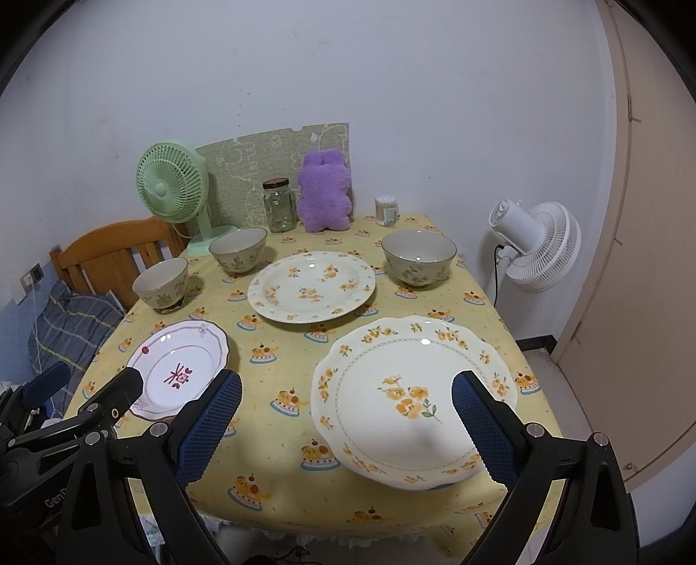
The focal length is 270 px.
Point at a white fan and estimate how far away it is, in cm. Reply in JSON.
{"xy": [542, 236], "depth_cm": 56.9}
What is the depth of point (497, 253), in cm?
66.7
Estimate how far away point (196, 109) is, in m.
0.539
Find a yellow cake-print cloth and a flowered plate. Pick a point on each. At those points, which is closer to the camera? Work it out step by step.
Yellow cake-print cloth: pixel (274, 473), depth ≈ 20.9 cm
Flowered plate: pixel (310, 287), depth ≈ 45.8 cm
Comparison: 20.9 < 45.8
Closer to the camera: yellow cake-print cloth
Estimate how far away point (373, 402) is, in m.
0.269
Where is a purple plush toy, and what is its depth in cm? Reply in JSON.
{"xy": [325, 204], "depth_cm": 62.8}
